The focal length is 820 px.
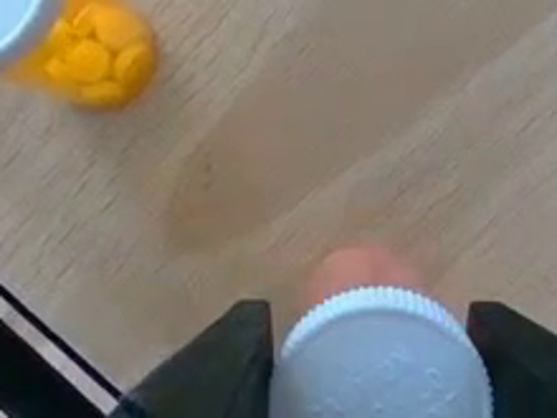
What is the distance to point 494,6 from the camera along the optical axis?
0.156 m

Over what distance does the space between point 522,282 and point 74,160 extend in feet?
0.304

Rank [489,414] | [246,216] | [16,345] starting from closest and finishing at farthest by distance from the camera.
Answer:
[489,414]
[16,345]
[246,216]

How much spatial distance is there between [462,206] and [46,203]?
0.275ft

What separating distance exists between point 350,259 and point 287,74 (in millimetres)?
38

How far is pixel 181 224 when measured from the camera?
0.545 ft

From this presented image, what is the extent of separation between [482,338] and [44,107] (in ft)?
0.357

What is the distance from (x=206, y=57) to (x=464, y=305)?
0.071m

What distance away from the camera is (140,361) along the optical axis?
0.168 metres

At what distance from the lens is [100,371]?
16.9cm

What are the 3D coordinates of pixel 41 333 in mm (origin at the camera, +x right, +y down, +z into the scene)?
(-48, 25, 170)

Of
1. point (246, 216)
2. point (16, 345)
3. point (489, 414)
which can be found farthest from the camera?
point (246, 216)

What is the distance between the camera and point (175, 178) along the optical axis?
0.545ft

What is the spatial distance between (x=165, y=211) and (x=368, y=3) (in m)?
0.058

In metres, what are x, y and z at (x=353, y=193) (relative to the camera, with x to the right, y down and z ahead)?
(0.015, -0.003, 0.161)

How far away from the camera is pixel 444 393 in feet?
0.301

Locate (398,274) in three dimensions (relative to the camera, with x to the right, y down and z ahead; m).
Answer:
(0.024, 0.013, 0.160)

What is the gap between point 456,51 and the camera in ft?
0.517

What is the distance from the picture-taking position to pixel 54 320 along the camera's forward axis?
17.0cm

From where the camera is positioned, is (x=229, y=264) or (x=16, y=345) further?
(x=229, y=264)

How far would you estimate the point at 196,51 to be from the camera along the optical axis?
0.540 feet

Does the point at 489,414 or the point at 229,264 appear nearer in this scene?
the point at 489,414

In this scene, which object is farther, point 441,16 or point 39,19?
point 441,16
